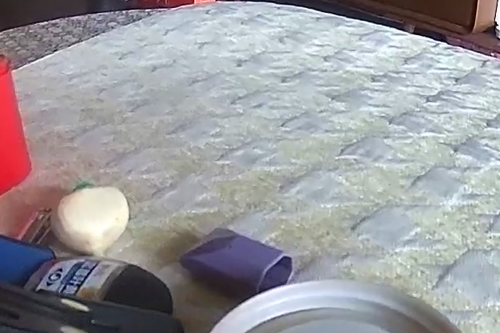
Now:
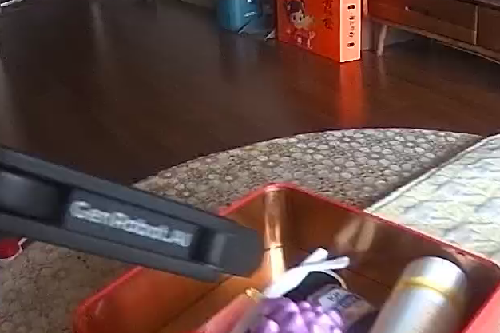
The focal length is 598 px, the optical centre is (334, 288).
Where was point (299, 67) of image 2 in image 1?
hidden
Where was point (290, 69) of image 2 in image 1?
hidden
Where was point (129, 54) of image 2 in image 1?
out of view
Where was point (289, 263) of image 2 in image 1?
out of view
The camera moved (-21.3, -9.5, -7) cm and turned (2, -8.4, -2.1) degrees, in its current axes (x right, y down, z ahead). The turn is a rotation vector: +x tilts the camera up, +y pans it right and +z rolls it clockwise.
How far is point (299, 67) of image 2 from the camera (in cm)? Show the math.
In image 1: hidden, so can't triangulate
Depth by eye ≈ 226.5 cm
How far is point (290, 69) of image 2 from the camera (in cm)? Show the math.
In image 1: hidden, so can't triangulate
Depth by eye ≈ 227.0 cm
